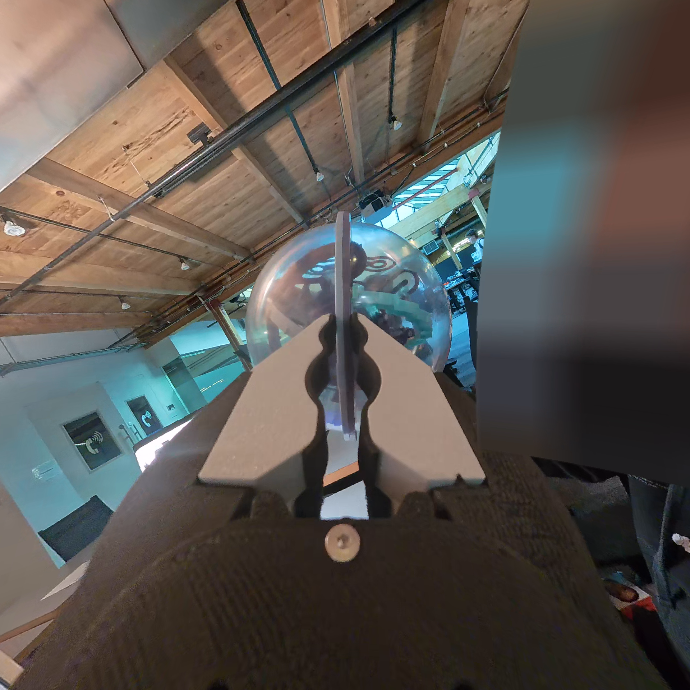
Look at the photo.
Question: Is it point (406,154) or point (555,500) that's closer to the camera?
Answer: point (555,500)

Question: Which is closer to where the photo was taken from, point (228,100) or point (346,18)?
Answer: point (346,18)

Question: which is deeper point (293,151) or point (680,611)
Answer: point (293,151)

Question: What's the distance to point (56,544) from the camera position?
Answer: 197 centimetres

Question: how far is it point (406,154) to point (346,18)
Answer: 282 centimetres

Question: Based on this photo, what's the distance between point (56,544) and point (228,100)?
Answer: 368 centimetres

